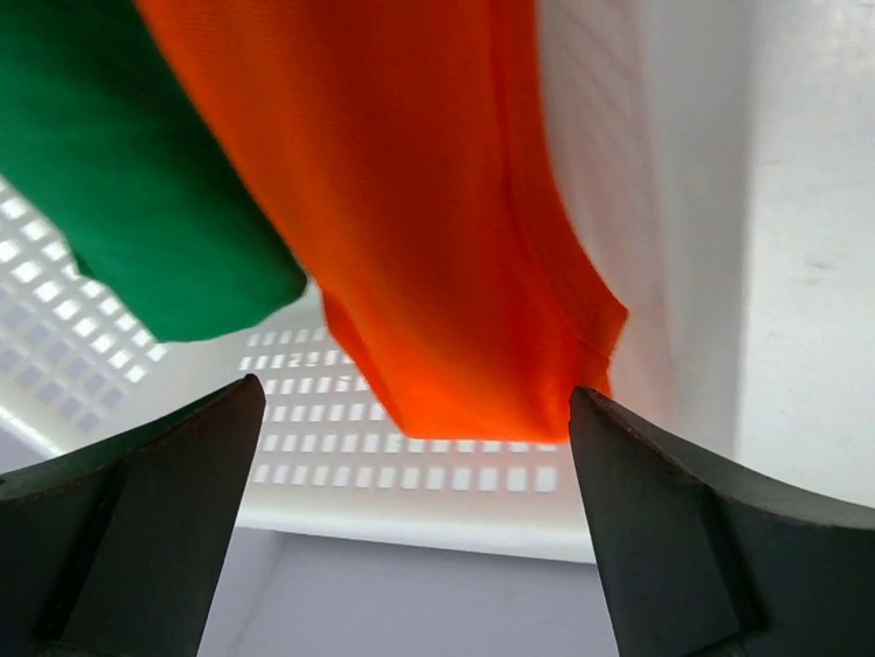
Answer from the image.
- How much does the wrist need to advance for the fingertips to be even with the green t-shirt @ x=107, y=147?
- Approx. 5.2 cm
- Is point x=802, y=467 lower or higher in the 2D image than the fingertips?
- Lower
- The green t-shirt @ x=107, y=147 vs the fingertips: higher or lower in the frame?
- Higher
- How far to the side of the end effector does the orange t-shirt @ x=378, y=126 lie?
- Left: 0.9 cm
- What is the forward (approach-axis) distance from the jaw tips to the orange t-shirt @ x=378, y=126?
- Approx. 3.3 cm
